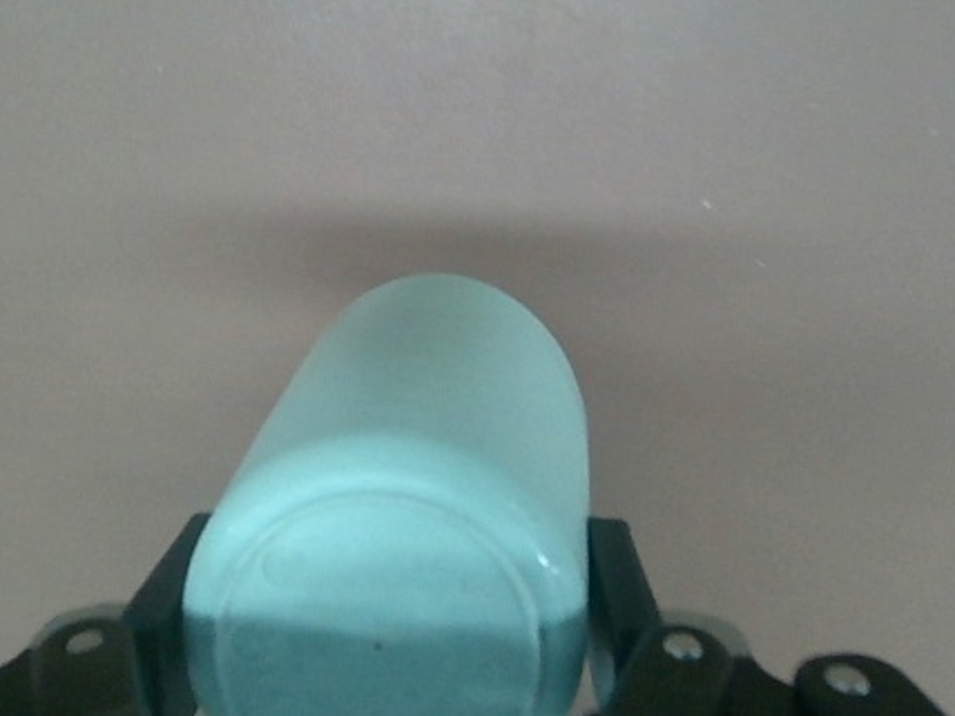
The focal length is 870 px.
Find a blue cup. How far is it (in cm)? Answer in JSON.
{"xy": [384, 592], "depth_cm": 11.8}
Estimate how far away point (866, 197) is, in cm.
33.4
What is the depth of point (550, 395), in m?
0.161
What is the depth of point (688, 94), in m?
0.328
